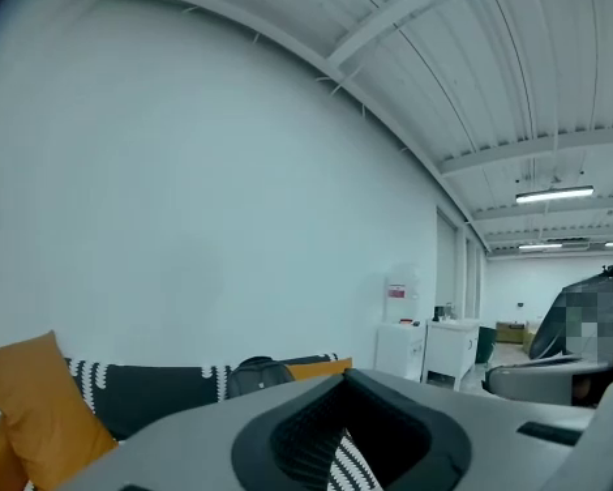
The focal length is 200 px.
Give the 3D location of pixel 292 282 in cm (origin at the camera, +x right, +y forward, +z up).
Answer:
(-8.2, 112.4, -21.1)

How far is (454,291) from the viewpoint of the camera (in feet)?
9.864

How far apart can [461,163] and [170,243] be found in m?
2.943

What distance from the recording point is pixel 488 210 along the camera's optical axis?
2905 millimetres

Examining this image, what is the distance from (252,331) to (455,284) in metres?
3.761

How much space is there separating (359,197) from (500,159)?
187.5 cm

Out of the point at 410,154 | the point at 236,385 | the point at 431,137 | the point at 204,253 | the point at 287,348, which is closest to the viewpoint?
the point at 236,385

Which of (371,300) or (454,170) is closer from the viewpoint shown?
(371,300)

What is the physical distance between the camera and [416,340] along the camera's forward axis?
1.210 meters

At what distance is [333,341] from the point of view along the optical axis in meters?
1.200

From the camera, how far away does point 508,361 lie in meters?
1.893

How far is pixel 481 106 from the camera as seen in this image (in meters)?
1.257

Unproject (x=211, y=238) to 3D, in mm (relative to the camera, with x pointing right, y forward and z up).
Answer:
(-452, 938, 40)

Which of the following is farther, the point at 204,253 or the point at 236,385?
the point at 204,253

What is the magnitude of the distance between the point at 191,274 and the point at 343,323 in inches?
38.08

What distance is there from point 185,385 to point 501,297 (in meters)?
6.483

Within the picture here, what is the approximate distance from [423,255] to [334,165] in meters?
1.459

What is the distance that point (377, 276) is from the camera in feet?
4.998

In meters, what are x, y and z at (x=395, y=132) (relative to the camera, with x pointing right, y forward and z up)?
(0.846, 1.753, 1.177)

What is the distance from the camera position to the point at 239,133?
1074 millimetres

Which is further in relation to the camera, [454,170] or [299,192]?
[454,170]

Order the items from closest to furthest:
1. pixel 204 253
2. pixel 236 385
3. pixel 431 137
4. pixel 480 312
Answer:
pixel 236 385 → pixel 204 253 → pixel 431 137 → pixel 480 312

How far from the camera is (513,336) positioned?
288.5 cm
